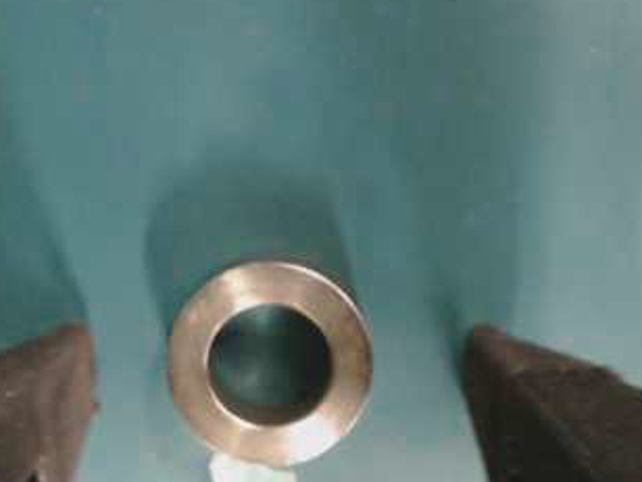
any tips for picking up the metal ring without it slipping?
center it between the fingers and squeeze evenly on its outer sides, since the smooth metal could slip.
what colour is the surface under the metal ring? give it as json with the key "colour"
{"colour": "teal"}
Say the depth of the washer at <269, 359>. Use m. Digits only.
0.162
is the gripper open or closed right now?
it's open, with a gap between the fingers and the metal ring.
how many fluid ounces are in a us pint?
16 fluid ounces
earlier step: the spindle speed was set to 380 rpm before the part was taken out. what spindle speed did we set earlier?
380 rpm
